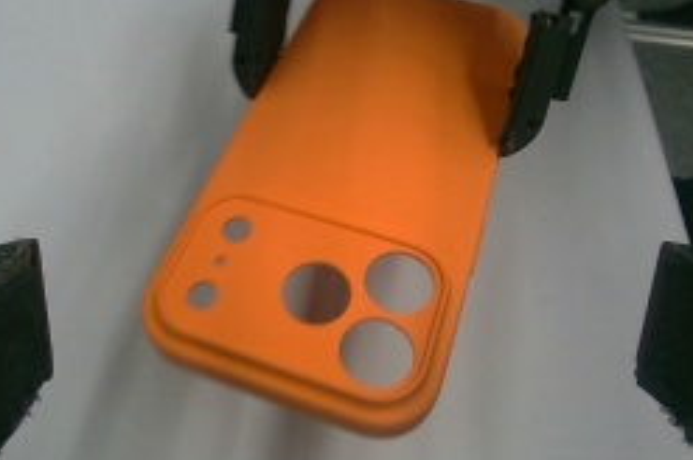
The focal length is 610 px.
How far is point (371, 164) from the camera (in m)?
0.172
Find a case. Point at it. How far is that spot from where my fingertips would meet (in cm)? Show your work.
Where the fingertips would meet: at (341, 262), depth ≈ 11.4 cm
Case: at (354, 208), depth ≈ 16.3 cm
Forward = object depth - fingertip depth = 16.3 - 11.4 = 4.9 cm
Right of the fingertips ≈ 0.8 cm
Down from the fingertips ≈ -1.1 cm
Total distance = √(forward² + right² + down²) = √(4.9² + 0.8² + (-1.1)²) = 5.1 cm
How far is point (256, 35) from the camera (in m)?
0.184
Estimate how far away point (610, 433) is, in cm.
21.0
